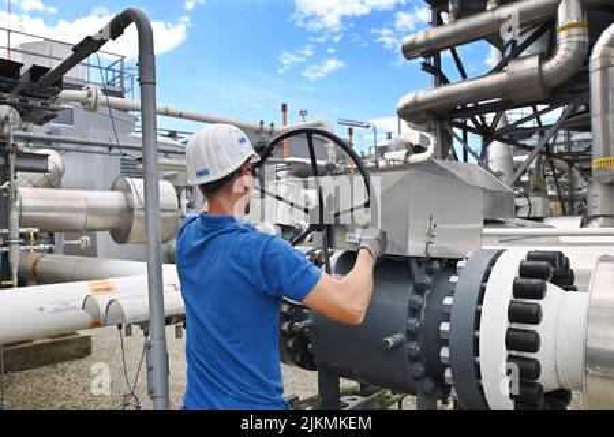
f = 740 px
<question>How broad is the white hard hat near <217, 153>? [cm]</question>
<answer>Somewhere near 22.2 cm.</answer>
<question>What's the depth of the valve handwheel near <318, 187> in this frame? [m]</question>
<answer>The depth is 2.764 m.</answer>
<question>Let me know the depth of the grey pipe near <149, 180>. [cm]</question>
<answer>Looks like 275.9 cm.</answer>
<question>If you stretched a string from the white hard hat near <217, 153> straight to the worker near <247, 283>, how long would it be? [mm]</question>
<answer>It comes to 445 mm.</answer>
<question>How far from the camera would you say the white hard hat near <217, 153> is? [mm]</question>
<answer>It's about 2461 mm away.</answer>
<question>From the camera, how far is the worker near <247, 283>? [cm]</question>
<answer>Maybe 237.5 cm.</answer>
